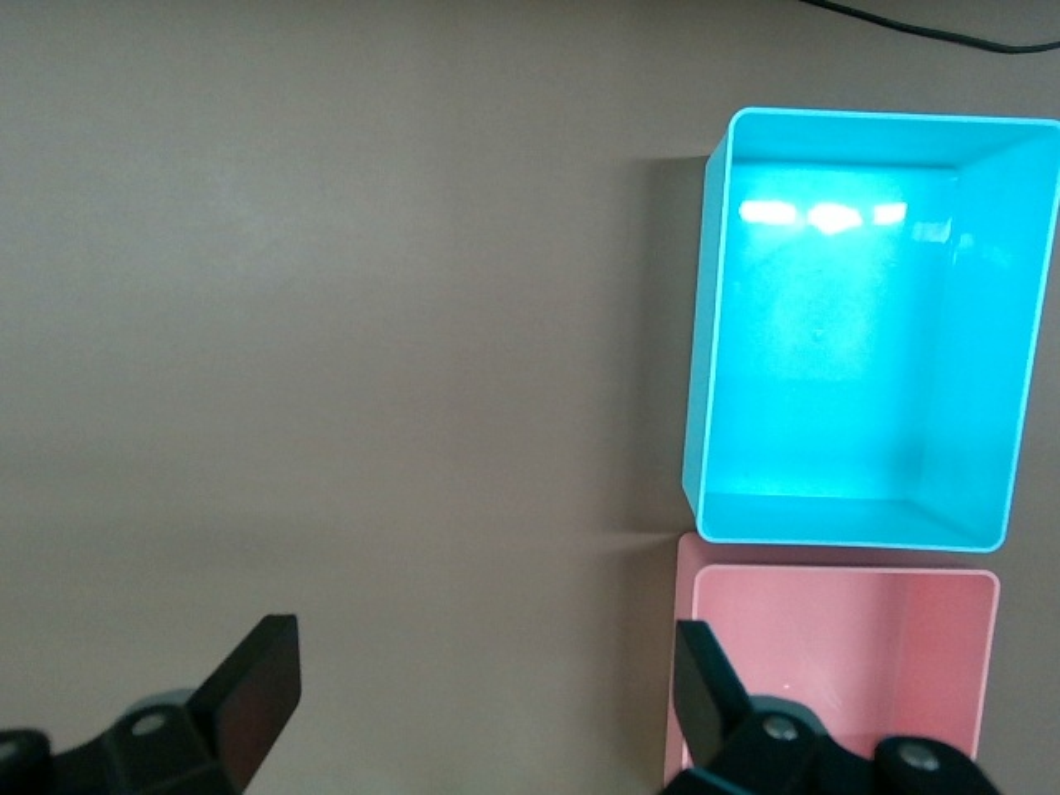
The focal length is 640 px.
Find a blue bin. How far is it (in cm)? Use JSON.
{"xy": [878, 244], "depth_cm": 55.9}
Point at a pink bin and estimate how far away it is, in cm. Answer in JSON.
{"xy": [881, 646], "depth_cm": 60.3}
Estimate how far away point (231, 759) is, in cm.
11.6
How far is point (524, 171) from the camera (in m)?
0.550
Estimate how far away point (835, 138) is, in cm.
49.1
